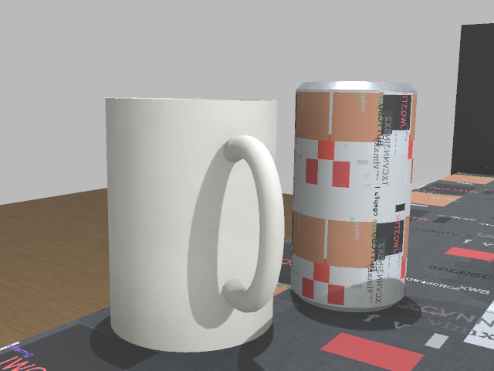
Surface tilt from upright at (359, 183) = 0 deg
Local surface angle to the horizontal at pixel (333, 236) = 90 deg
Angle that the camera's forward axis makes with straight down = 81 deg
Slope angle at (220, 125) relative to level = 90 deg
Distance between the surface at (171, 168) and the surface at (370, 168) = 10.6 centimetres
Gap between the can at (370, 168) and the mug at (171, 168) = 2.0 centimetres
